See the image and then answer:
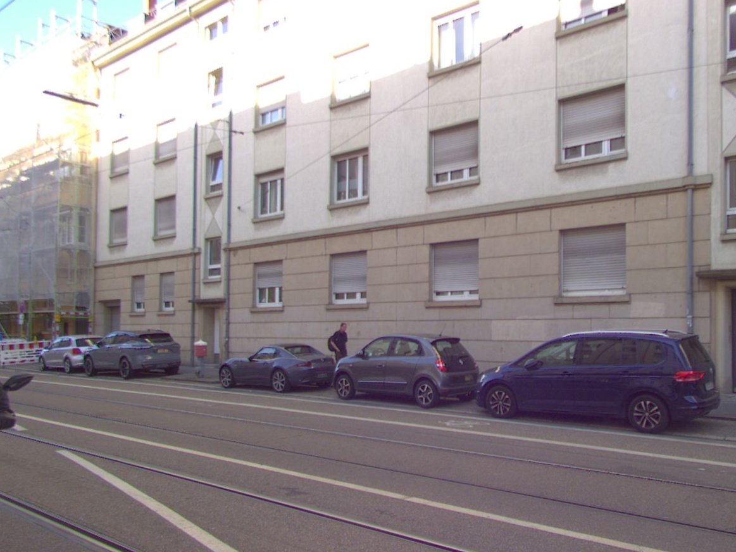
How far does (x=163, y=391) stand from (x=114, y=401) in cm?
350

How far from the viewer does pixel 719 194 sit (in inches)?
509

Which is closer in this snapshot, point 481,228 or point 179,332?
point 481,228

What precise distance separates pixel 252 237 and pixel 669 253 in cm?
1521

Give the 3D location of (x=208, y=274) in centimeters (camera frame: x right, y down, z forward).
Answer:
(-640, -4, 2637)

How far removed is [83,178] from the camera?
32.4m

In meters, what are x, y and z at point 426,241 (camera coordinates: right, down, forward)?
(1.70, -0.96, 18.25)

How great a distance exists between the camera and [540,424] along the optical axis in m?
11.1

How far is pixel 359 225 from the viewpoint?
66.5 feet

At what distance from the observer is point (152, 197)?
29253mm

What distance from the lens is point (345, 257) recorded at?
819 inches

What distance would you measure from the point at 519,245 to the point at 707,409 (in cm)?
740

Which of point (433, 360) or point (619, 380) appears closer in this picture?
point (619, 380)

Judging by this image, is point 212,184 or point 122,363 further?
point 212,184

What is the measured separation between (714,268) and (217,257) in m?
20.0

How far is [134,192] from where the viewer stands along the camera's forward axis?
30.4 m

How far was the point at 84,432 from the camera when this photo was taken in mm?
9515

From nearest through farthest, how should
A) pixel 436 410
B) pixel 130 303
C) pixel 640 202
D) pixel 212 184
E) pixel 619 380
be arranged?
1. pixel 619 380
2. pixel 436 410
3. pixel 640 202
4. pixel 212 184
5. pixel 130 303

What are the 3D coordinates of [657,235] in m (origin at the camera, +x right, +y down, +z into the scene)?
(6.48, -0.90, 13.69)

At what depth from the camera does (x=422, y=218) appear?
18.3m

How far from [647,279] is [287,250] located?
1267cm

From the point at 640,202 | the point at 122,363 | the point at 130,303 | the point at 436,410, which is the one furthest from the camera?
the point at 130,303

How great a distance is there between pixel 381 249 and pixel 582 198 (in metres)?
6.63
